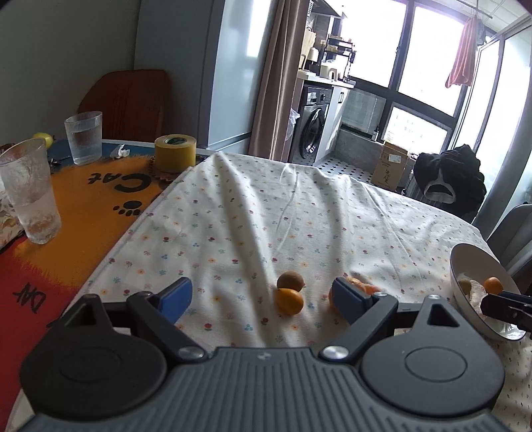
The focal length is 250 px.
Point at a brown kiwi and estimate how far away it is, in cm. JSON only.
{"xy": [290, 280], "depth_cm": 23.9}
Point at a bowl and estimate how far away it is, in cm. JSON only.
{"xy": [470, 260], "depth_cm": 31.5}
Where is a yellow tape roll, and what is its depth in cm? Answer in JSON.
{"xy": [175, 153], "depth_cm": 40.0}
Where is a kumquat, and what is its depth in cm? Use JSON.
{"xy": [290, 301], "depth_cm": 22.2}
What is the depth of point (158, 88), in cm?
80.7
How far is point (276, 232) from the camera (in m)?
0.329
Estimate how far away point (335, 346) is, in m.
0.062
